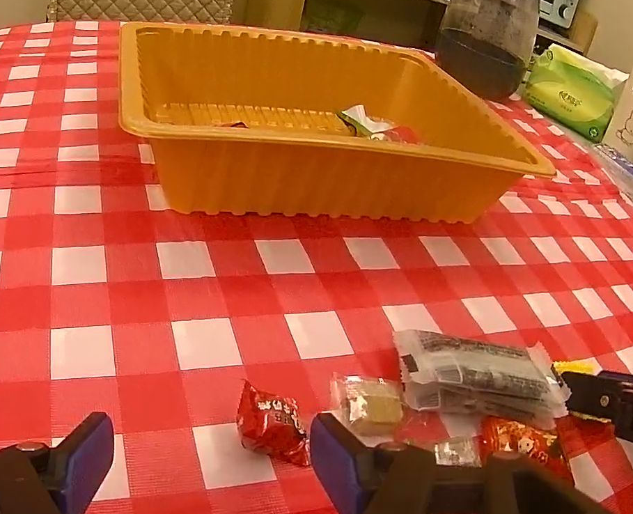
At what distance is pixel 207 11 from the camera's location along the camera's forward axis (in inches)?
43.47

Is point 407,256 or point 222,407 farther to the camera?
point 407,256

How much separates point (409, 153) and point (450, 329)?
3.73 inches

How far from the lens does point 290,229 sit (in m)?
0.302

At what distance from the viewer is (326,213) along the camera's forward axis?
315mm

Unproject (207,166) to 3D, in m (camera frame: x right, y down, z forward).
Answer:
(-0.054, -0.046, 0.258)

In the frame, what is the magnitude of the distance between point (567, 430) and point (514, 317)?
7.8 cm

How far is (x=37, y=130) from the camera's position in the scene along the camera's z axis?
32.5 centimetres

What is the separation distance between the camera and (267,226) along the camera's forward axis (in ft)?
0.979

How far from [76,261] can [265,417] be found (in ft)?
0.433

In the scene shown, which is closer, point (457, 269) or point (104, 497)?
point (104, 497)

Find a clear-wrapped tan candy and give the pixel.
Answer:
[370, 407]

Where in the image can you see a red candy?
(272, 430)

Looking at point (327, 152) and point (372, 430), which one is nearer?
point (372, 430)

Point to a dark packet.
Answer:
(478, 375)

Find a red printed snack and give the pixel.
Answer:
(524, 445)

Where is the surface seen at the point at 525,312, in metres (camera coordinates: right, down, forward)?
(0.131, 0.031, 0.303)

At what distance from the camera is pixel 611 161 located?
1.727 feet

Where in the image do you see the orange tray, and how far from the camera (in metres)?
(332, 183), 0.291 metres

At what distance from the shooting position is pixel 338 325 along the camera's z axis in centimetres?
25.3

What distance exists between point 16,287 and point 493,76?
1.940ft

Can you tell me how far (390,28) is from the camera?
148.8 centimetres
